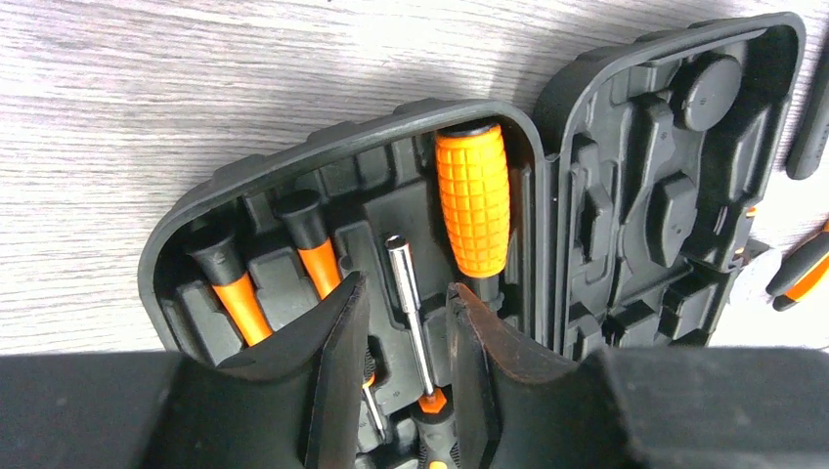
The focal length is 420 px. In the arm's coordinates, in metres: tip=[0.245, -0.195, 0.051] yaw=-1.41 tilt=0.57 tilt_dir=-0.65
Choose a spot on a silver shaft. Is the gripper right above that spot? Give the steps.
Silver shaft: pixel (399, 259)
Going straight down, the gripper lands at: (393, 271)
Gap right in the picture ≈ 0.003 m
Gap up in the picture ≈ 0.005 m
Picture right, in the arm's axes = (cos(yaw), sin(yaw)) = (cos(-1.41), sin(-1.41)) = (0.160, -0.987)
Picture up, in the arm's axes = (-sin(yaw), cos(yaw)) = (0.987, 0.160)
Move = gap right × picture right + gap up × picture up = 0.003 × (0.160, -0.987) + 0.005 × (0.987, 0.160) = (0.005, -0.002) m
Target = tip + move = (0.245, -0.195) + (0.005, -0.002) = (0.250, -0.197) m
Distance to move = √(0.005² + (-0.002)²) = 0.005 m
Lined up (within 0.02 m)? 0.005 < 0.02, so yes
